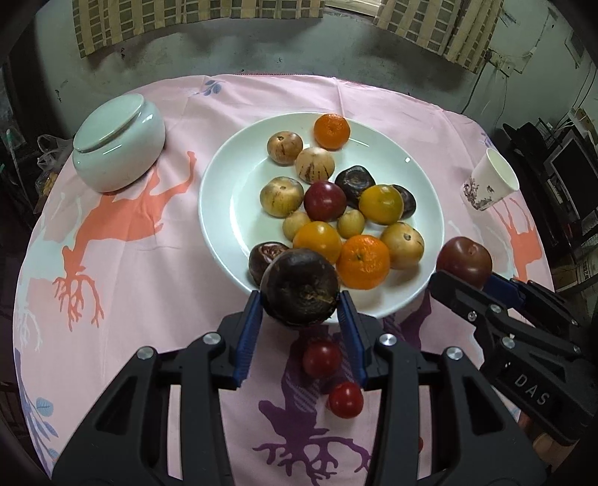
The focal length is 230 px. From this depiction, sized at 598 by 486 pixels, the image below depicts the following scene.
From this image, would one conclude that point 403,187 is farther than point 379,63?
No

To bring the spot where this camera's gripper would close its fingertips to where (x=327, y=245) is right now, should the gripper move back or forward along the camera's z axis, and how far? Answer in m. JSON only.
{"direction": "forward", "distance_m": 0.042}

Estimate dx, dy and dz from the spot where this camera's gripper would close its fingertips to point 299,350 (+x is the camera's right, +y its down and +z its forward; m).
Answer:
(0.001, 0.059, 0.044)

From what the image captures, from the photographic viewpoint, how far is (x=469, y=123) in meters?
0.383

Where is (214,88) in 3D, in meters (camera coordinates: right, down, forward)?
(-0.143, -0.253, 0.312)

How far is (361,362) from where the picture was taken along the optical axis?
0.236 ft

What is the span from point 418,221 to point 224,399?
265 millimetres

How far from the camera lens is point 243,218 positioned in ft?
0.718

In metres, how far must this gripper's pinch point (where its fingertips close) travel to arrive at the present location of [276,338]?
0.070

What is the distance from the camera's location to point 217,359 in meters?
0.070

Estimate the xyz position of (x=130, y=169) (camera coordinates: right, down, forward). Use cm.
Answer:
(-19.8, -8.0, 20.8)

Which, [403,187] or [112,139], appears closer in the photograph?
[112,139]

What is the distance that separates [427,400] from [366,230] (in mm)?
188

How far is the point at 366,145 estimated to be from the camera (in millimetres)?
277

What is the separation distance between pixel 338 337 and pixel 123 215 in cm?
26.1

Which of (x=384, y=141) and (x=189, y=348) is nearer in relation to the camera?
(x=189, y=348)

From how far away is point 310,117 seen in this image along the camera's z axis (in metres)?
0.269

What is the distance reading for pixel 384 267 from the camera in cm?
17.6

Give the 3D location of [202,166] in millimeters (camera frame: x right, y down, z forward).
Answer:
(-111, -82, 239)

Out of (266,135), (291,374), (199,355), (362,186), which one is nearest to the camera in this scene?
(199,355)

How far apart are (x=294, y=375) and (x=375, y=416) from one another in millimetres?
87

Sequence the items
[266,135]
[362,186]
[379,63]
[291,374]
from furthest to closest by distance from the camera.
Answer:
[379,63]
[266,135]
[362,186]
[291,374]

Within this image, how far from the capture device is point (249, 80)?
0.333 meters

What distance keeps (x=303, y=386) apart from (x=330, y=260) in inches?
4.26

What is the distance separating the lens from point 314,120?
27.0 cm

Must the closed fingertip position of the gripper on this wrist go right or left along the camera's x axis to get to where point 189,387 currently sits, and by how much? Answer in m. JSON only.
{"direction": "left", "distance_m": 0.032}

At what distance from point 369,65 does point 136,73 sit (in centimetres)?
93.0
